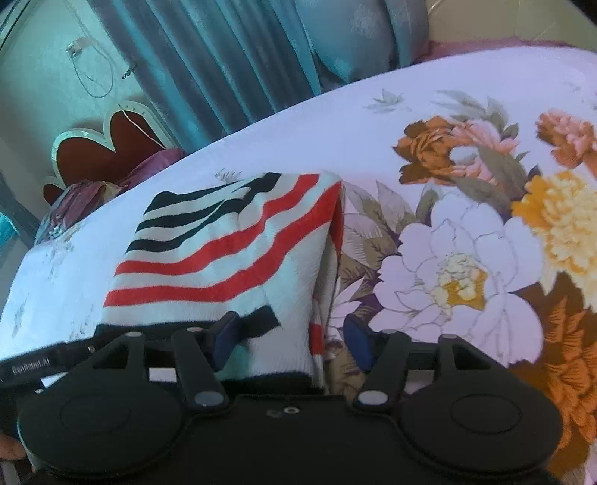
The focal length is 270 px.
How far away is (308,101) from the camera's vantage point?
0.39m

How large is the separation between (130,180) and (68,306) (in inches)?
55.89

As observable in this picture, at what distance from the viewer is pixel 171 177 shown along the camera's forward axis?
43.7 cm

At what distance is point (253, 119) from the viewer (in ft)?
4.41

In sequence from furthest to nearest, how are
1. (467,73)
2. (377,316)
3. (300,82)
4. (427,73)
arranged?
1. (300,82)
2. (427,73)
3. (467,73)
4. (377,316)

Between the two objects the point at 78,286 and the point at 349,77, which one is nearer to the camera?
the point at 78,286

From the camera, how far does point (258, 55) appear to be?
42.75 inches

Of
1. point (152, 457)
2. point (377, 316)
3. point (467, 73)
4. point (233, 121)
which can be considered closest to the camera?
point (152, 457)

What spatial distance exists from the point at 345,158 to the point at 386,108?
105 millimetres

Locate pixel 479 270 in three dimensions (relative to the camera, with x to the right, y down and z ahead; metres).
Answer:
(0.116, 0.010, 0.145)

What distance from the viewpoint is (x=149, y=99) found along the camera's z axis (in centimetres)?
121.5

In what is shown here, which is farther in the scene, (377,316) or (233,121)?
(233,121)

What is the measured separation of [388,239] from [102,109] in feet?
6.07

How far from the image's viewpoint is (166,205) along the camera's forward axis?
29.7cm

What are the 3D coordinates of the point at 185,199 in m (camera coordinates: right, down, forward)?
(-0.120, -0.061, 0.296)

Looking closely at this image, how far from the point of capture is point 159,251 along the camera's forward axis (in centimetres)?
24.1

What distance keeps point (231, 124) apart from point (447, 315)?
148.0cm

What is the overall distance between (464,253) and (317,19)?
1.24 meters

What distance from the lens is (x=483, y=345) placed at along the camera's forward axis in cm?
11.9

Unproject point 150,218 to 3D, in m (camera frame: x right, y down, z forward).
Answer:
(-0.159, -0.040, 0.285)

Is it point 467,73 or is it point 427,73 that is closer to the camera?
point 467,73

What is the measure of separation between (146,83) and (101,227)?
1158mm

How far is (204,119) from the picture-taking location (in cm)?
132.8
